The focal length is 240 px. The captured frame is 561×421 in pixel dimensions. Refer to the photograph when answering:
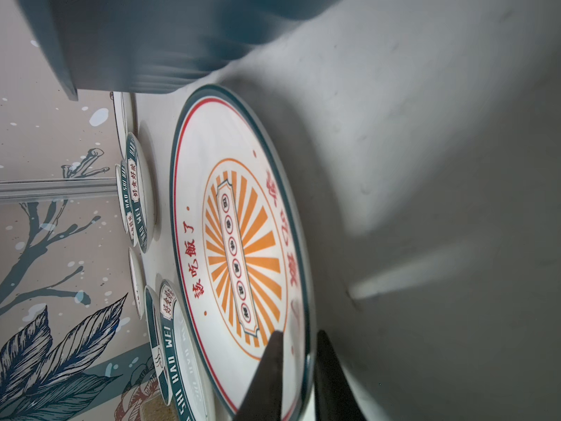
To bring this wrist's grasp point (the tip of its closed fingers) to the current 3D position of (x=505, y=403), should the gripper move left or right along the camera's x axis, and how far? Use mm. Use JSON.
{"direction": "right", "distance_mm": 44}

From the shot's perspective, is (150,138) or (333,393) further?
(150,138)

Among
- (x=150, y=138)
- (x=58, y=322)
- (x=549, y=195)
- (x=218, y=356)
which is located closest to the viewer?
(x=549, y=195)

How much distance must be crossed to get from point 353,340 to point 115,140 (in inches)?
29.86

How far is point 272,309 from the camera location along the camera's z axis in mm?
117

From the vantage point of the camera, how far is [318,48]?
0.074 metres

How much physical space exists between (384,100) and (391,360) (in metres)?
0.073

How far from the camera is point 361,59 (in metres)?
0.063

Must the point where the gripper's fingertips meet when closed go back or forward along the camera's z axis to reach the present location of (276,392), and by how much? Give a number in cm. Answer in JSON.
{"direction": "back", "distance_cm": 2.8}

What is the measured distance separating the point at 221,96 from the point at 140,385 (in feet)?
2.654

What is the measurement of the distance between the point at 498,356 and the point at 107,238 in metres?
0.900

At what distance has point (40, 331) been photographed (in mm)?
617

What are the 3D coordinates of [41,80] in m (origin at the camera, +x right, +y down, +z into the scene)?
(-0.447, -0.230, 0.477)

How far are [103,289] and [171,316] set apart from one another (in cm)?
52.1

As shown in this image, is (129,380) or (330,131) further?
(129,380)

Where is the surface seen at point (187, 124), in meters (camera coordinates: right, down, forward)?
(-0.059, -0.052, 0.155)

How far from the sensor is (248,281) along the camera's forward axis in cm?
13.6

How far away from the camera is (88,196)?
763 millimetres

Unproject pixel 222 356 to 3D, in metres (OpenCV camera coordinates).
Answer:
(-0.041, 0.099, 0.176)

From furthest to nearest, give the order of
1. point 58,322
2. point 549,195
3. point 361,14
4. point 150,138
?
1. point 58,322
2. point 150,138
3. point 361,14
4. point 549,195

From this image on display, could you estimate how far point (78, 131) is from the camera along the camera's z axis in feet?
1.960

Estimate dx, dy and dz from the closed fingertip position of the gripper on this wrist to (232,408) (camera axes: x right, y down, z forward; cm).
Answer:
(-3.5, 6.5, 5.5)

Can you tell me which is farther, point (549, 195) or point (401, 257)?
point (401, 257)

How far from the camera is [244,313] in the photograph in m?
0.146

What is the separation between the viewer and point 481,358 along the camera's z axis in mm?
52

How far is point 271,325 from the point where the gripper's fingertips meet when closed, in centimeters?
2.6

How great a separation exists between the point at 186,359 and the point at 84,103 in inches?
21.61
